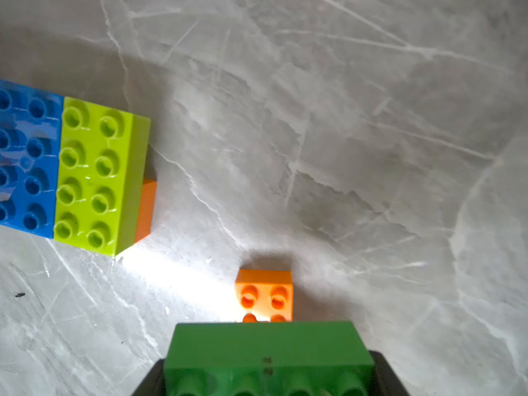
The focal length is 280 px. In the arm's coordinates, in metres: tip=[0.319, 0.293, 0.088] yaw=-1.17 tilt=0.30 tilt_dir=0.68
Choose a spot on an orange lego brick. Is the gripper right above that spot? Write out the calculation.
Orange lego brick: pixel (263, 288)
Where the gripper would land: (250, 375)
Offset right in the image ~ 0.002 m
Offset up in the image ~ 0.004 m
Image right, in the arm's axes = (cos(yaw), sin(yaw)) = (cos(-1.17), sin(-1.17)) = (0.390, -0.921)
Image up, in the arm's axes = (-sin(yaw), cos(yaw)) = (0.921, 0.390)
Move = offset right * image right + offset up * image up = 0.002 * (0.390, -0.921) + 0.004 * (0.921, 0.390) = (0.004, 0.000) m
New position = tip + move = (0.319, 0.293) + (0.004, 0.000) = (0.323, 0.293) m
Length of the move = sqrt(0.004**2 + 0.000**2) = 0.004 m
Lined up (within 0.02 m)? 0.004 < 0.02, so yes
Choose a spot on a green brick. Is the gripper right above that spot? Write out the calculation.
Green brick: pixel (282, 373)
Where the gripper would land: (250, 375)
Offset right in the image ~ 0.010 m
Offset up in the image ~ 0.009 m
Image right, in the arm's axes = (cos(yaw), sin(yaw)) = (cos(-1.17), sin(-1.17)) = (0.390, -0.921)
Image up, in the arm's axes = (-sin(yaw), cos(yaw)) = (0.921, 0.390)
Move = offset right * image right + offset up * image up = 0.010 * (0.390, -0.921) + 0.009 * (0.921, 0.390) = (0.012, -0.006) m
New position = tip + move = (0.319, 0.293) + (0.012, -0.006) = (0.331, 0.287) m
Length of the move = sqrt(0.012**2 + (-0.006)**2) = 0.013 m
Lined up (within 0.02 m)? 0.013 < 0.02, so yes
